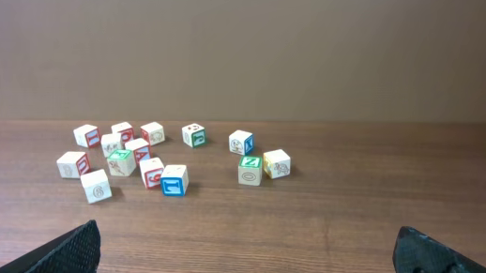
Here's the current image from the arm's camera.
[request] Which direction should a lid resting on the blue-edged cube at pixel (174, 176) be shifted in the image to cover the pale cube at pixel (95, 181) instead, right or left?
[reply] Left
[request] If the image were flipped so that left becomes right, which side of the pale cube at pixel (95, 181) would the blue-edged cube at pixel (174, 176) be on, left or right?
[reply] Left
